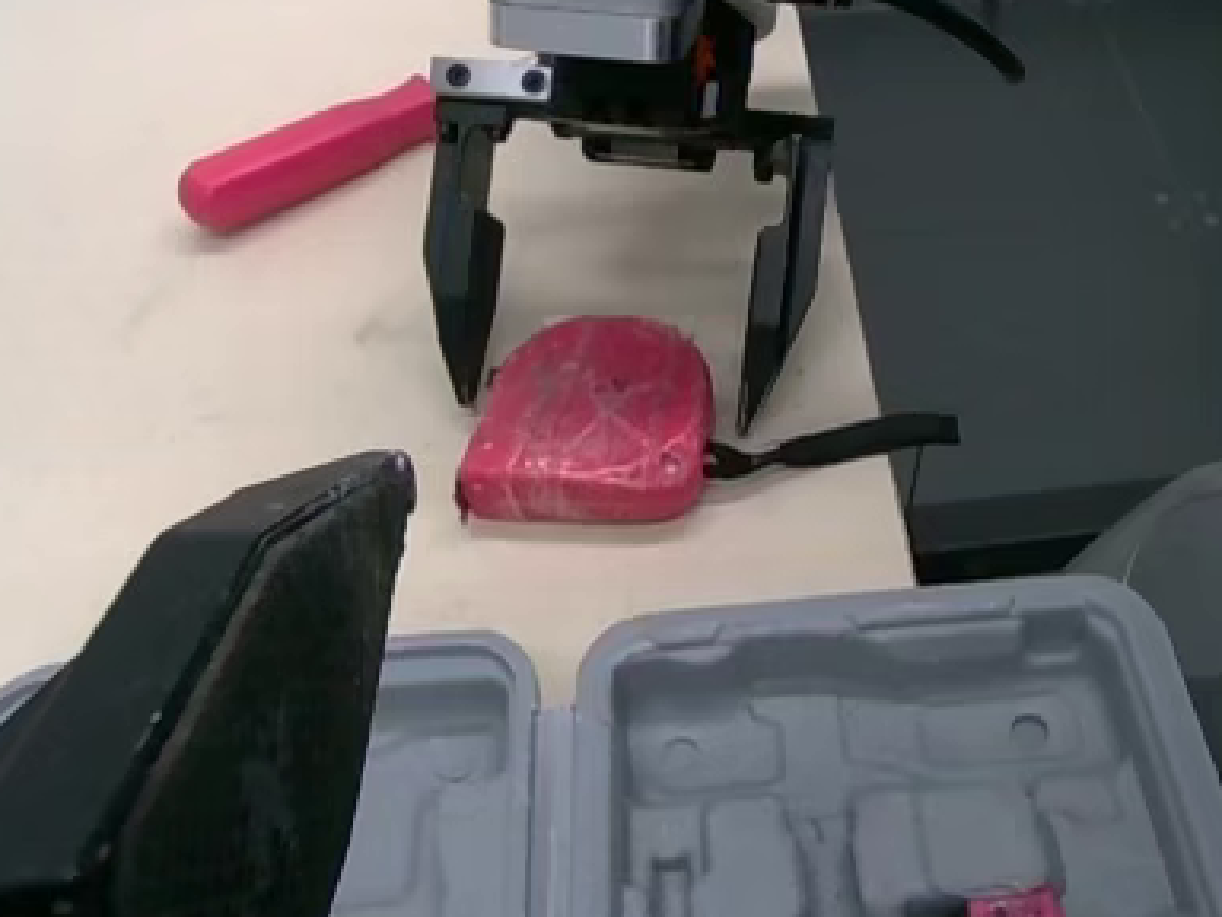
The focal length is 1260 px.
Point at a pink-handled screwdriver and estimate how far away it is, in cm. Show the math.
Position in the image: (284, 167)
Opposite edges: (295, 121), (323, 191)
Size in the image = √((323 − 295)² + (191 − 121)²) = 75 px
Physical size ≈ 2.4 cm
Depth = focal length × physical size ÷ size in the image = 1260 × 2.4 ÷ 75 = 40.3 cm
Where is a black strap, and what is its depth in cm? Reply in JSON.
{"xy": [895, 431], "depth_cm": 31.1}
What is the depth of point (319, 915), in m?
0.077
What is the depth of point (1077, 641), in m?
0.255
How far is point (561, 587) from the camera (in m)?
0.293
